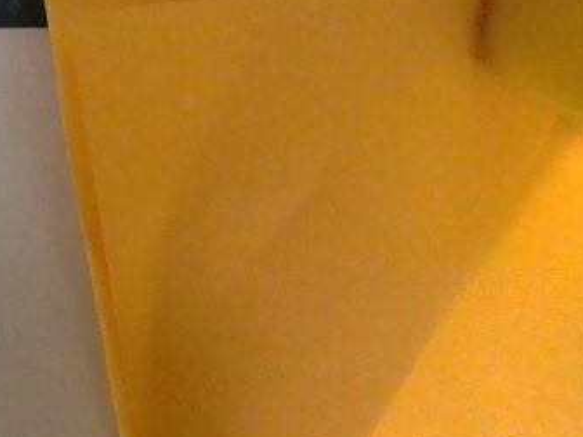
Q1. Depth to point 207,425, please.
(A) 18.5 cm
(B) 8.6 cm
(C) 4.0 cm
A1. B

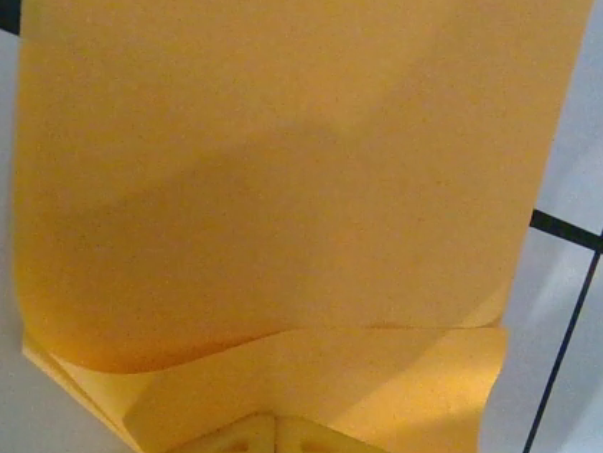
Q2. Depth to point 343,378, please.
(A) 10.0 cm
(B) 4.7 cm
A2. A

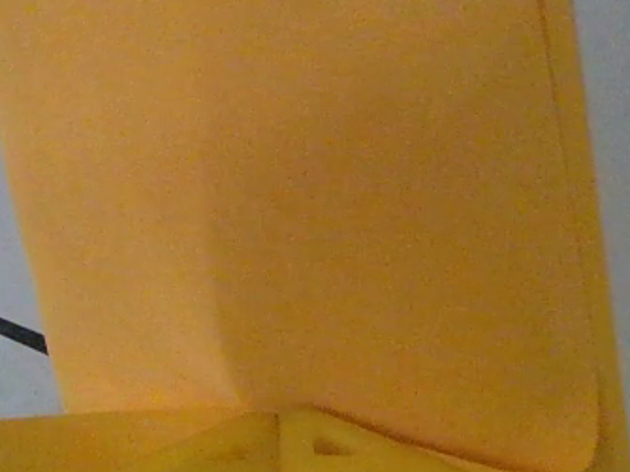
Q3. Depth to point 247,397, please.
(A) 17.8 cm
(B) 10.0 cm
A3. B

